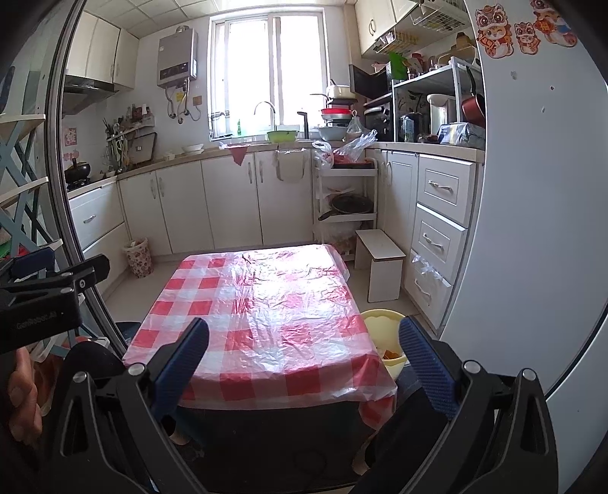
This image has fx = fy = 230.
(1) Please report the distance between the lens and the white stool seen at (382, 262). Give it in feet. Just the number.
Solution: 3.5
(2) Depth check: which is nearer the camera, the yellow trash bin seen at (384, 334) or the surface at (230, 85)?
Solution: yellow trash bin seen at (384, 334)
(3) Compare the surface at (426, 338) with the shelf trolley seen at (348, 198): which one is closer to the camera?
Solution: surface at (426, 338)
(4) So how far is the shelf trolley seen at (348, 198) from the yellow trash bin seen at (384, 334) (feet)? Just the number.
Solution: 3.2
